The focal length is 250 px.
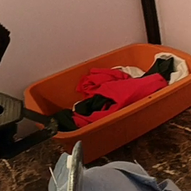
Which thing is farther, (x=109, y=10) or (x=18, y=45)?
(x=109, y=10)

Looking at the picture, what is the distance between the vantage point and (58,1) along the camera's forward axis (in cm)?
57.6

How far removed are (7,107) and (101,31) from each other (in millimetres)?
526

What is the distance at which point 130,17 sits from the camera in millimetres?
689

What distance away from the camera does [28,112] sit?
24.8 centimetres

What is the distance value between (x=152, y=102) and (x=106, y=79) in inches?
8.01

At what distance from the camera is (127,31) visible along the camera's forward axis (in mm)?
699

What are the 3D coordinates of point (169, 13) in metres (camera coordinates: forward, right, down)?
(0.640, 0.208, -0.228)

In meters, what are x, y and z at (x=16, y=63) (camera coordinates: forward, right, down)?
(0.583, -0.196, -0.079)

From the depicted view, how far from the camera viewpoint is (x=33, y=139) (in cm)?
23.9

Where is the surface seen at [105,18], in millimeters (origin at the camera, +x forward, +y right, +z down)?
(654, 30, -210)

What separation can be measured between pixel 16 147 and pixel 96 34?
0.478m

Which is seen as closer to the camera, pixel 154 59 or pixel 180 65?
pixel 180 65

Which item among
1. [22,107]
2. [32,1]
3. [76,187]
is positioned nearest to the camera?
[76,187]

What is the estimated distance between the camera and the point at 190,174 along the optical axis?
397 mm

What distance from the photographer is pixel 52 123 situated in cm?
24.1

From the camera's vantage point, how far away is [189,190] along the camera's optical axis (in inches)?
14.48

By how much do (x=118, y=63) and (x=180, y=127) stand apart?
27.5 cm

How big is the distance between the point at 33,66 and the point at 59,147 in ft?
0.712

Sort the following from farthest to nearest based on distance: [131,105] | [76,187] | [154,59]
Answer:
1. [154,59]
2. [131,105]
3. [76,187]

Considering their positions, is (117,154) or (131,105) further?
(117,154)

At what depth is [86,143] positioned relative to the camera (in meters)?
0.426

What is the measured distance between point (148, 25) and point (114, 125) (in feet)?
1.334
